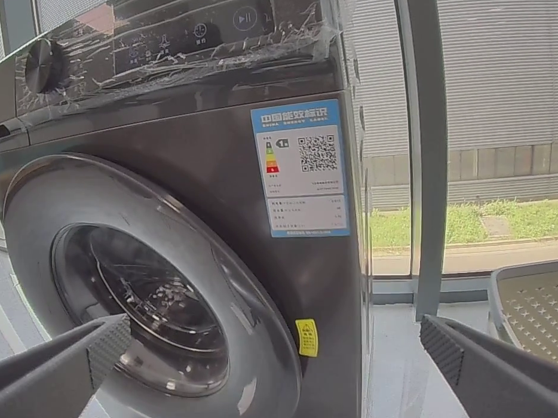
> Looking at the picture, what's the actual width of the energy label? Give it in mm.
64 millimeters
> Could you tell me how long the energy label is in the real world? Give it in mm.
106 millimeters
> Which sits closer to the camera, the machine seen at (168, 148) or the energy label, in this frame?
The energy label
